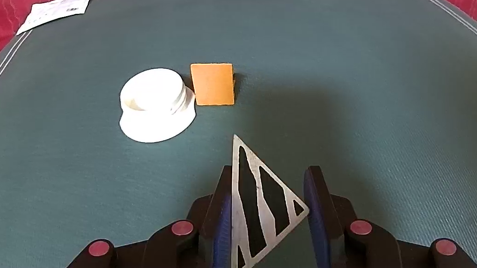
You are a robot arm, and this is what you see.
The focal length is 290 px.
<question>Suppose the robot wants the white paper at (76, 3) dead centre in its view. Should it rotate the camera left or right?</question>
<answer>left</answer>
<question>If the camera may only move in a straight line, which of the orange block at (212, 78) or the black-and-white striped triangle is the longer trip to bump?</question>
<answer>the orange block</answer>
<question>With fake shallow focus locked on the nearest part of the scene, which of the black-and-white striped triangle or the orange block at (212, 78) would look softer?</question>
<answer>the orange block</answer>
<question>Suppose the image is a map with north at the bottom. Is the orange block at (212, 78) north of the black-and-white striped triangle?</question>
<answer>no</answer>
